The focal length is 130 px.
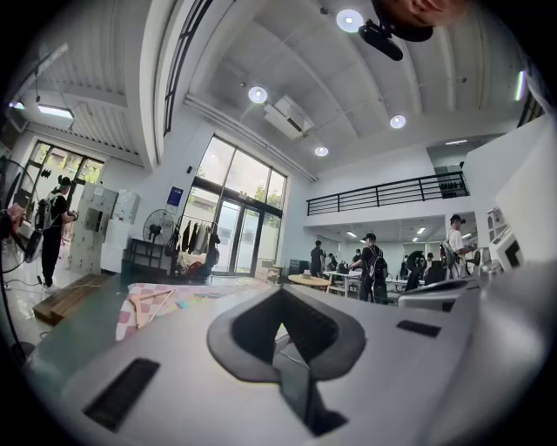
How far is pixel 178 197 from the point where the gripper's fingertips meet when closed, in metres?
3.779

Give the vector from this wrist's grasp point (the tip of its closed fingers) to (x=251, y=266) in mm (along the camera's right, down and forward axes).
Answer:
(-968, 1517, 4299)

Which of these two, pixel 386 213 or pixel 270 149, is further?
pixel 270 149

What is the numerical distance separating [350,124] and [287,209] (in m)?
4.136

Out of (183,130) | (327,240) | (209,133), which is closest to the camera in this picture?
(183,130)

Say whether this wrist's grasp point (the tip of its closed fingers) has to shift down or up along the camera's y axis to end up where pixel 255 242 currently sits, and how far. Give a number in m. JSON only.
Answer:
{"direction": "down", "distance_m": 0.681}

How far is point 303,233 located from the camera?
6.039 metres

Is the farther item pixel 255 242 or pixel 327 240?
pixel 327 240

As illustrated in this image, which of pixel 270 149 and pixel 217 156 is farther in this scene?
pixel 270 149

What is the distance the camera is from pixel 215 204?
148.13 inches

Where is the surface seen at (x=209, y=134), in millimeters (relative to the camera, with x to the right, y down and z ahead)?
(-2215, -2771, 3418)

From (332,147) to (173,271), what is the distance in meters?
7.125

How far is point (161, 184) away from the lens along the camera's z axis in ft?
8.260

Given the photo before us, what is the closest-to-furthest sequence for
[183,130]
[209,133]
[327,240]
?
[183,130]
[209,133]
[327,240]

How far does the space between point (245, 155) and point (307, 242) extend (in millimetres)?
4678

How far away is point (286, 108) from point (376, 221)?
4.617 m

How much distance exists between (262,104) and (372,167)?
4.561m

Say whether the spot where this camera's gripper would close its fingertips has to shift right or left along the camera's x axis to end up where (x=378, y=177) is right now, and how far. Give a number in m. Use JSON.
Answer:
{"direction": "right", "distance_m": 3.528}

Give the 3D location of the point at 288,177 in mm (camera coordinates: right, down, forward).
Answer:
(420, -2083, 5906)

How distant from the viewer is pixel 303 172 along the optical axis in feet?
18.987

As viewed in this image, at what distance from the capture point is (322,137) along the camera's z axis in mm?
4811

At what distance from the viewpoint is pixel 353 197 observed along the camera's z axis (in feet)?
14.950

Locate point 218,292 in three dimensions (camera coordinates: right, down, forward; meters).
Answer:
(-0.391, 0.454, 0.748)

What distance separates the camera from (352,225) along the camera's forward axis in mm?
4720

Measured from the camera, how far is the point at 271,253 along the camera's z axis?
511.0 cm

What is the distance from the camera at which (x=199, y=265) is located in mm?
2916

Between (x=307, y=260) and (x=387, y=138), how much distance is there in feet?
20.461
